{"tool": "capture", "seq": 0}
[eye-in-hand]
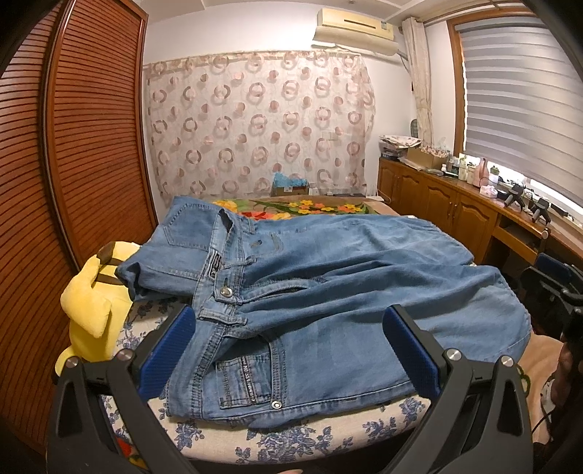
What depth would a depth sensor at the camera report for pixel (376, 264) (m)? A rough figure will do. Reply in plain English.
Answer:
The distance from the camera to pixel (376, 264) comes out to 0.35 m.
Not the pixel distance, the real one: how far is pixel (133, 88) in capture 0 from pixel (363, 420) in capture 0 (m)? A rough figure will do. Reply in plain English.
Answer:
The distance separating pixel (133, 88) in capture 0 and pixel (363, 420) in capture 0 is roughly 1.53 m.
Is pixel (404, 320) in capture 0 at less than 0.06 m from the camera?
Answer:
no
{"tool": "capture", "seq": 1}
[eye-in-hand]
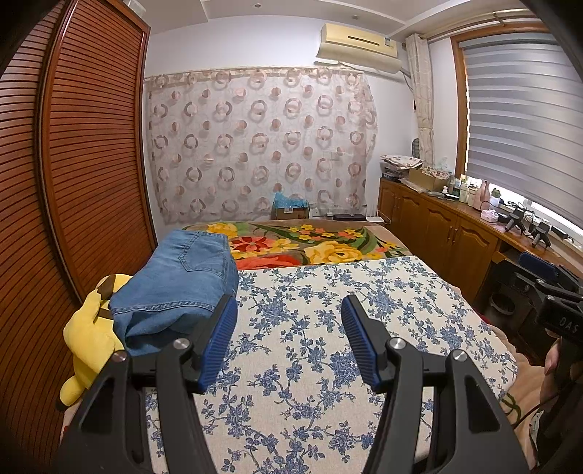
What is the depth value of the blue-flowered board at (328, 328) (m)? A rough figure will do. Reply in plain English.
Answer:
The blue-flowered board at (328, 328) sits 0.38 m from the camera.
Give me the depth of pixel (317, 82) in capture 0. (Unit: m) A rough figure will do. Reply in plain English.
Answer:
Measured from the camera, pixel (317, 82) in capture 0 is 1.76 m away.
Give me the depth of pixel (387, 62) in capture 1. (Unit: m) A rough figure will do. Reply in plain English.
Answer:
Pixel (387, 62) in capture 1 appears at a camera distance of 1.56 m.
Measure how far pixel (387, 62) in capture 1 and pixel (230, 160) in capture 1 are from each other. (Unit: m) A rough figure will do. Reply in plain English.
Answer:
The distance of pixel (387, 62) in capture 1 from pixel (230, 160) in capture 1 is about 1.93 m.
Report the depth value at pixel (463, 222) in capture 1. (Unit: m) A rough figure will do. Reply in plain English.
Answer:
The distance from the camera to pixel (463, 222) in capture 1 is 1.20 m.
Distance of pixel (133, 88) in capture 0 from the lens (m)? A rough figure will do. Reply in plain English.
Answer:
Pixel (133, 88) in capture 0 has a depth from the camera of 0.79 m.
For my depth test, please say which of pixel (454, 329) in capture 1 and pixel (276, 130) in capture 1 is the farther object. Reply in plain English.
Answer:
Between pixel (454, 329) in capture 1 and pixel (276, 130) in capture 1, the object deeper in the scene is pixel (276, 130) in capture 1.
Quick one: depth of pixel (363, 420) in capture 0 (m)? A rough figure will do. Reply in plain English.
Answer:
Pixel (363, 420) in capture 0 is at a depth of 0.16 m.
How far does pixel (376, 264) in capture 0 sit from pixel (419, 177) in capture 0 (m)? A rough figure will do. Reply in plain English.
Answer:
The estimated distance from pixel (376, 264) in capture 0 to pixel (419, 177) in capture 0 is 1.72 m.
